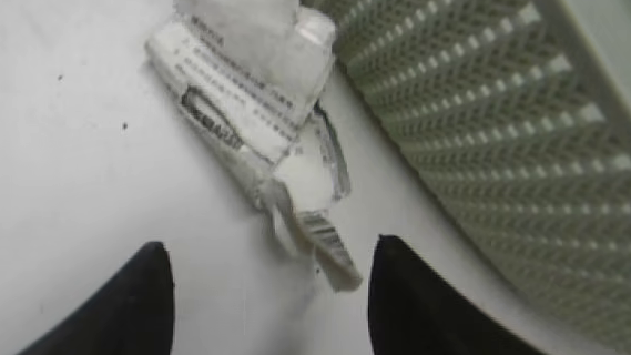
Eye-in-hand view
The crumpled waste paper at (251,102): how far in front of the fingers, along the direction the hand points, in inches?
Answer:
1.7 inches
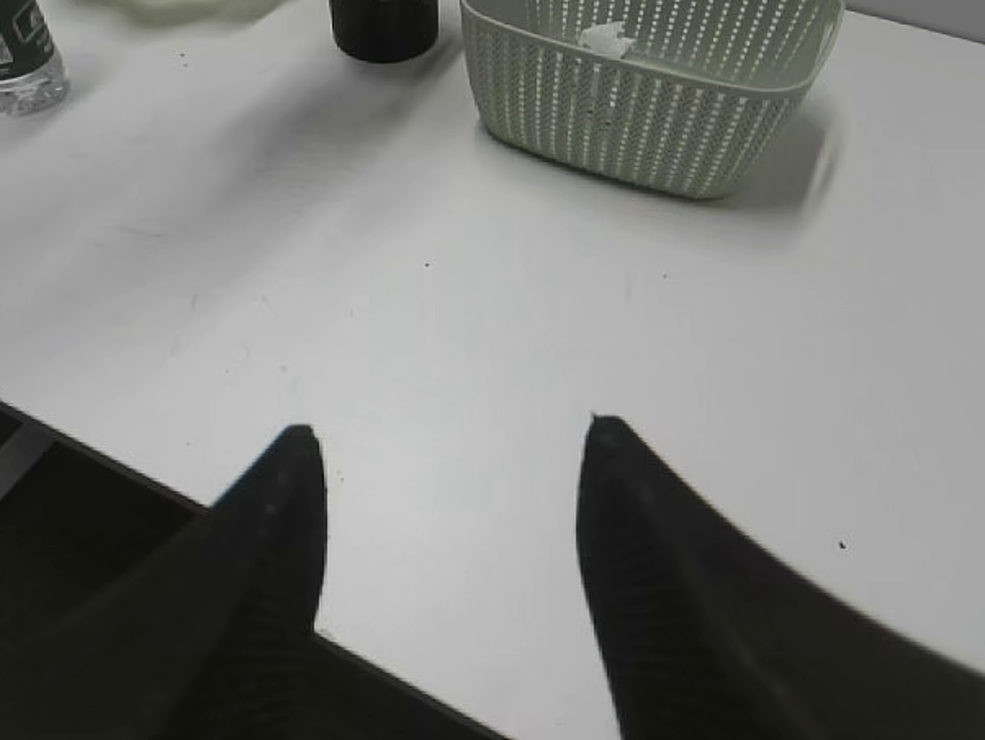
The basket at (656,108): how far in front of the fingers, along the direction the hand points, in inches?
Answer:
13.2 inches
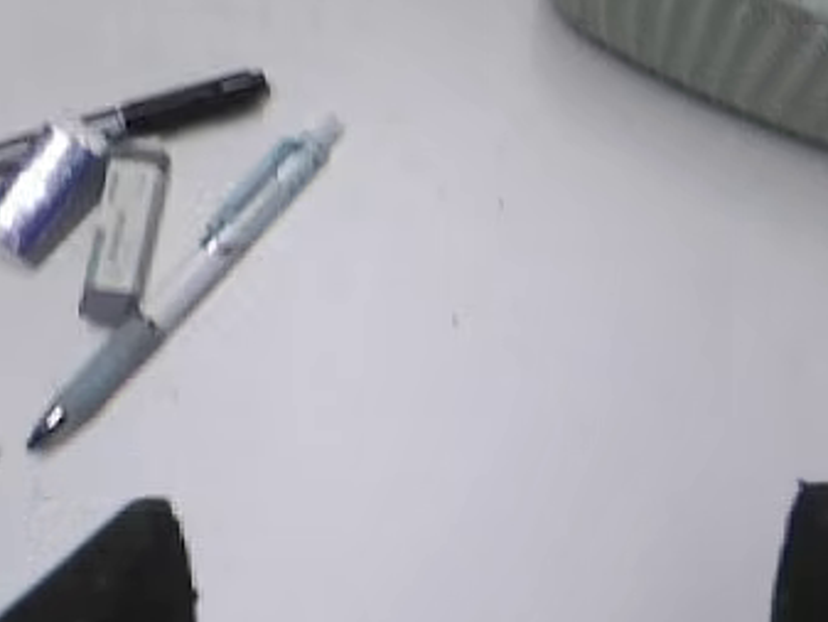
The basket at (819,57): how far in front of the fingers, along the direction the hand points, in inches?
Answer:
9.5 inches
